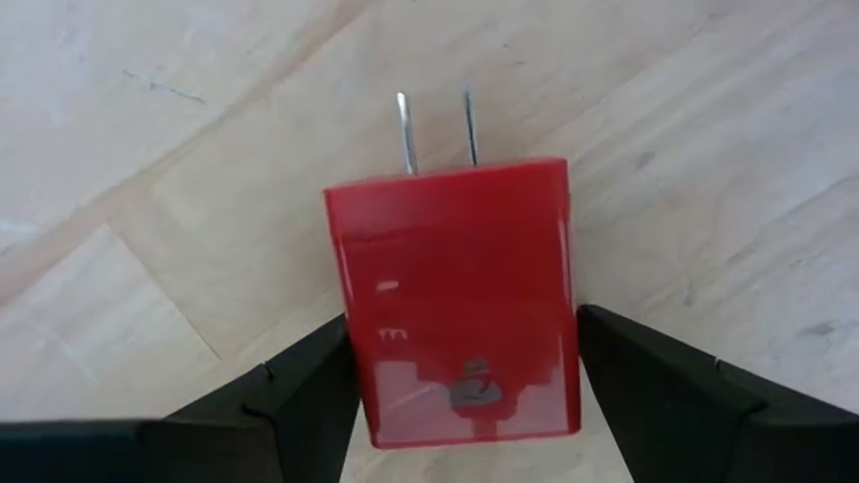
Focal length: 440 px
alignment offset from the gripper's centerline to the red charger block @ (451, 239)	Left 1 centimeter / up 3 centimeters.
depth to the red charger block	8 centimeters.
